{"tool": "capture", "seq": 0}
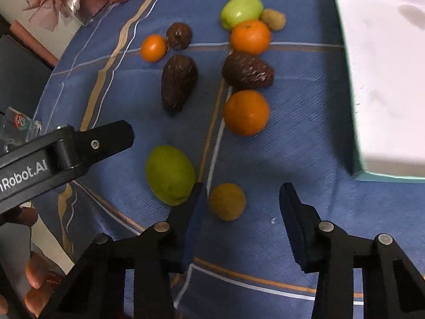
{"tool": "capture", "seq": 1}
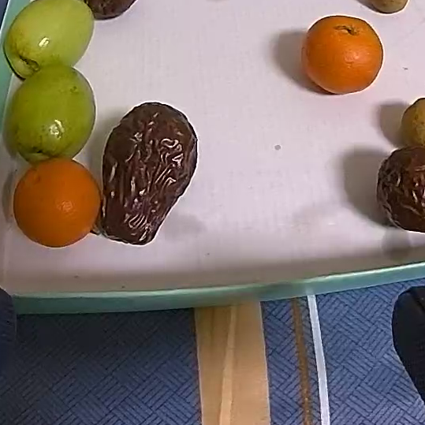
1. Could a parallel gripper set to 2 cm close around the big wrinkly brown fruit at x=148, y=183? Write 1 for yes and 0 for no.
0
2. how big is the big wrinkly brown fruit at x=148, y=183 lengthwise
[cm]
5.6
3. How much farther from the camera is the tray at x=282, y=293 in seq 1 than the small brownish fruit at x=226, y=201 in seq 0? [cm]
2.4
